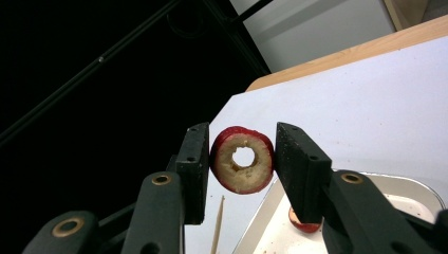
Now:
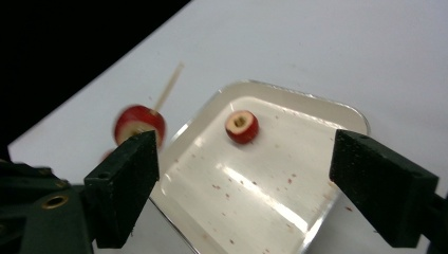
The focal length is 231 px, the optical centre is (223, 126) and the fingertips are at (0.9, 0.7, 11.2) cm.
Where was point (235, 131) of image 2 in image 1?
[298, 222]
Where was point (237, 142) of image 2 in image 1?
[304, 231]
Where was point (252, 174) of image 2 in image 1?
out of view
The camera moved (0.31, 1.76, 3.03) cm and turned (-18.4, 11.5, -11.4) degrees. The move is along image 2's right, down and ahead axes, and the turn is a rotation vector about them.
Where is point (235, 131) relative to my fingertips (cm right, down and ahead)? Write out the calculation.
Match in image 1: (298, 222)
Lens distortion: small
With the camera's turn undone = (298, 222) rotated by (18.4, -11.5, 11.4) degrees = (234, 148)
Parallax in y = 148 - 131 = 17 px
Pixels from centre = 148 - 126 = 22 px
Depth = (focal length * move down - pixels from centre * move ahead) / parallax = (231 * 1.76 - 22 * 3.03) / 17 = (406.56 - 66.66) / 17 = 339.9 / 17 = 20.0 cm
Right of the camera = (x - centre x) * depth / focal length = (235 - 223) * 20.0 / 231 = 1.0 cm
Down from the camera = (y - centre y) * depth / focal length = (131 - 126) * 20.0 / 231 = 0.4 cm
Offset = (right, down, depth) - fingertips = (1.0, 0.4, 20.0) - (0.9, 0.7, 11.2) = (0.1, -0.3, 8.8) cm
Between the fingers? no
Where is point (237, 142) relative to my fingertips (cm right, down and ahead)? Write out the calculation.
Match in image 1: (304, 231)
Lens distortion: small, but the shift is too small to rely on once the turn is undone
Depth by eye: about 20.8 cm
Right of the camera = (x - centre x) * depth / focal length = (237 - 223) * 20.8 / 231 = 1.3 cm
Down from the camera = (y - centre y) * depth / focal length = (142 - 126) * 20.8 / 231 = 1.4 cm
Offset = (right, down, depth) - fingertips = (1.3, 1.4, 20.8) - (0.9, 0.7, 11.2) = (0.4, 0.7, 9.6) cm
Between the fingers? no
